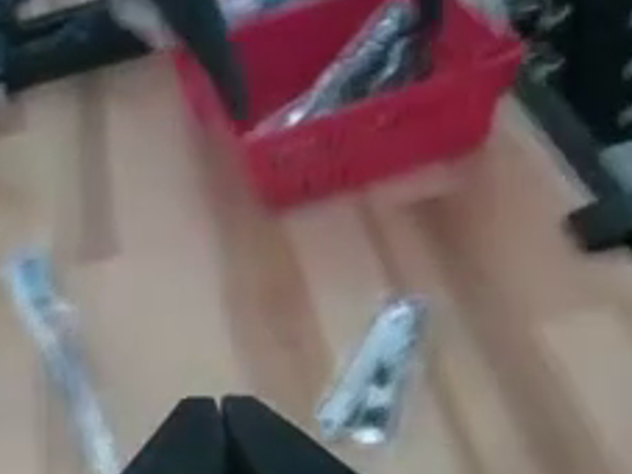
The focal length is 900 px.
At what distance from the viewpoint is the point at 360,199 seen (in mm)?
497

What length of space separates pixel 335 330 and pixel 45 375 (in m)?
0.141

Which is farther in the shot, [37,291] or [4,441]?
[37,291]

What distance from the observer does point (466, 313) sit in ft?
1.389

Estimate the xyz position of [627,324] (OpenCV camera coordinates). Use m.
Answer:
(0.128, 0.038, 0.407)

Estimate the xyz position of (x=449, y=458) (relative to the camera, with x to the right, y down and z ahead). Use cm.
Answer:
(5.0, 8.7, 36.4)

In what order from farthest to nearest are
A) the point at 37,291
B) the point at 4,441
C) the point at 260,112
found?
the point at 260,112, the point at 37,291, the point at 4,441

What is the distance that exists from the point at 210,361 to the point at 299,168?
0.119m

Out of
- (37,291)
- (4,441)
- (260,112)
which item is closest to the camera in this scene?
(4,441)

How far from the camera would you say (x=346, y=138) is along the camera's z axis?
474mm

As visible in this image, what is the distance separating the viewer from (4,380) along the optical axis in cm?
42.2

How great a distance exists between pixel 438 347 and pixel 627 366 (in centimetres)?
7.4

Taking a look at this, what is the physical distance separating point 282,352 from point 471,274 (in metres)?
0.097

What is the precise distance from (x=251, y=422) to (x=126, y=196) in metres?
0.447

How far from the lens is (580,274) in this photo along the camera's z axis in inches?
17.08

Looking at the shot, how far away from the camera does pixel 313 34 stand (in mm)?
550

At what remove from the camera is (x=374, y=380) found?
397 millimetres

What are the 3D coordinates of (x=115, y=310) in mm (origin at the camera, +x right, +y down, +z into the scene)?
(-103, 38, 450)

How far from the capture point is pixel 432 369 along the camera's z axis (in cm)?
39.9

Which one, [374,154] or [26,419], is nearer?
[26,419]

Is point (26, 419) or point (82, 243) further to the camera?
point (82, 243)

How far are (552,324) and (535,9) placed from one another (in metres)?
0.365

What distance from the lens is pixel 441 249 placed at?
0.457 metres
